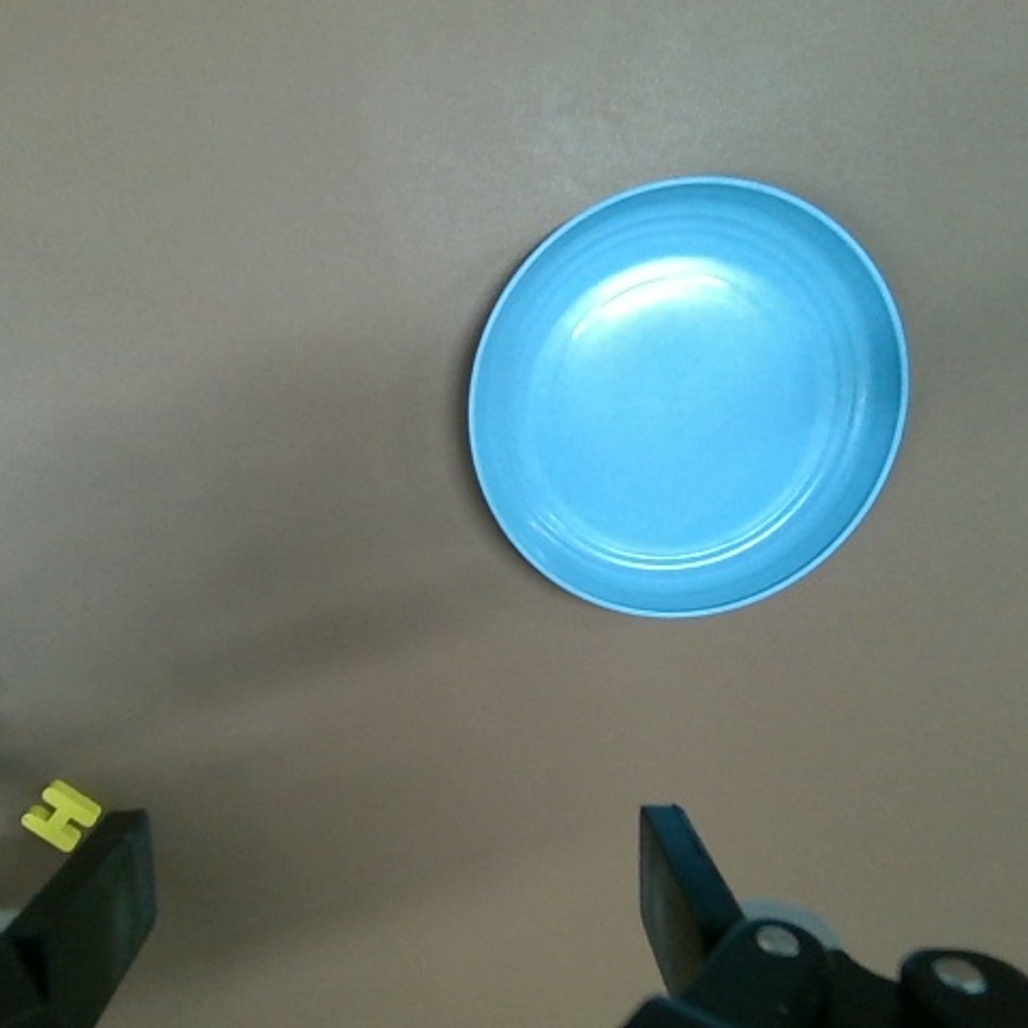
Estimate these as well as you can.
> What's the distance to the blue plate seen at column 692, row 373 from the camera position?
0.385 meters
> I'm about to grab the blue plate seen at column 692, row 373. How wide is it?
0.197 meters
